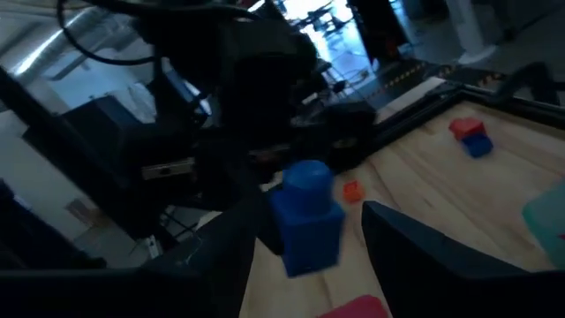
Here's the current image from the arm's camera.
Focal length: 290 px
**lateral delta fingertips to the blue block @ x=478, y=144
Report lengths in centimeters.**
right by 28.0

**Is the orange block @ x=354, y=193 located at the right of the gripper, in this picture? Return a boolean.**
True

**Along the gripper's pointing direction, how far is the fingertip plane from the orange block @ x=354, y=193? Report lengths in centimeters. Leave out the unit.**
36.7

